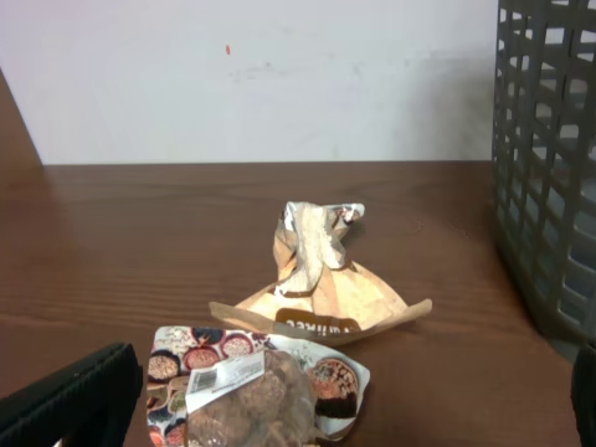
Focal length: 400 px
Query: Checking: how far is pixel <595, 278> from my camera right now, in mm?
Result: About 222 millimetres
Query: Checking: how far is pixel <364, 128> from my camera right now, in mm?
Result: About 586 millimetres
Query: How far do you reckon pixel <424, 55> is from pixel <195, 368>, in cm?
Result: About 46.4 centimetres
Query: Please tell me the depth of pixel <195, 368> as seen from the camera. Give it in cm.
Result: About 26.6 centimetres
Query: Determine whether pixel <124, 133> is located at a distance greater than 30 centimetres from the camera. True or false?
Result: True
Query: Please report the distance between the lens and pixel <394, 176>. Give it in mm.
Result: About 563 millimetres
